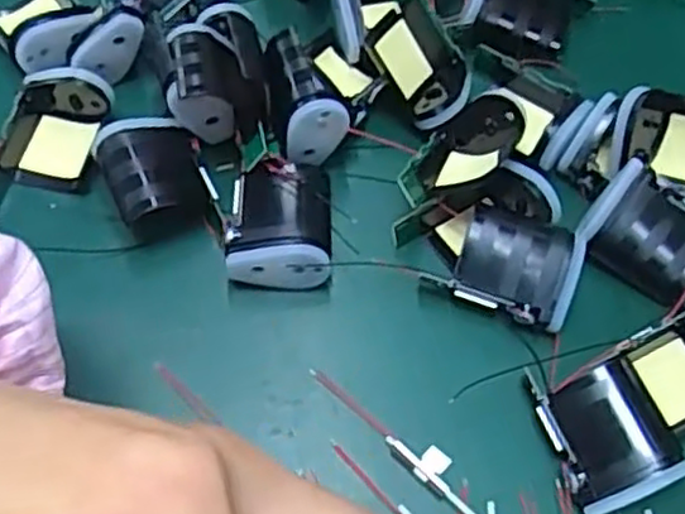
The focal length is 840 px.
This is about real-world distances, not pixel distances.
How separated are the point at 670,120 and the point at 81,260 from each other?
0.225 metres

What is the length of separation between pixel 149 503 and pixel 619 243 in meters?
0.203

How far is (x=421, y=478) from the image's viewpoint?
0.271m

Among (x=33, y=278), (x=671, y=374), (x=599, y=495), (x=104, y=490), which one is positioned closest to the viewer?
(x=104, y=490)

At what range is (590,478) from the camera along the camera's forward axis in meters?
0.262

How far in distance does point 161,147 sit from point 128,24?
0.164 ft

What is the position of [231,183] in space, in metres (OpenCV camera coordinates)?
(-0.041, -0.027, 0.310)

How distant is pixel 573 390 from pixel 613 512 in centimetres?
4.1

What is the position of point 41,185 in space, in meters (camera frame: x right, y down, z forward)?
(-0.114, -0.027, 0.320)

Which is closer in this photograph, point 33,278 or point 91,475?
point 91,475

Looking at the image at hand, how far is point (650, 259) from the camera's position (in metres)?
0.292

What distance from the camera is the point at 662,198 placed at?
29.5 cm

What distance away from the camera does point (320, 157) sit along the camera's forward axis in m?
0.318

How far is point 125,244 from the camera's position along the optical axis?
12.23 inches

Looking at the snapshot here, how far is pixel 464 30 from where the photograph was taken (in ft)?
1.133

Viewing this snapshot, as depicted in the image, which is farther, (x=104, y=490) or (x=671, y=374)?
(x=671, y=374)

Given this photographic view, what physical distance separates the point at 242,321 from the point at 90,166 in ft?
0.267

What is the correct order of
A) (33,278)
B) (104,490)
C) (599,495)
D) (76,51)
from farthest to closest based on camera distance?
(76,51)
(599,495)
(33,278)
(104,490)

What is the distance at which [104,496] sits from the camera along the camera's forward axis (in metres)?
0.147

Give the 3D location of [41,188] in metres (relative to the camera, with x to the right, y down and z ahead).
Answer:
(-0.113, -0.026, 0.317)

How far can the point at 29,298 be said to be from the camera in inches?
8.33

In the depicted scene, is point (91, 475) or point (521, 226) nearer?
point (91, 475)

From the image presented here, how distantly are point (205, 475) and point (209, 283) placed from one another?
16.8 cm
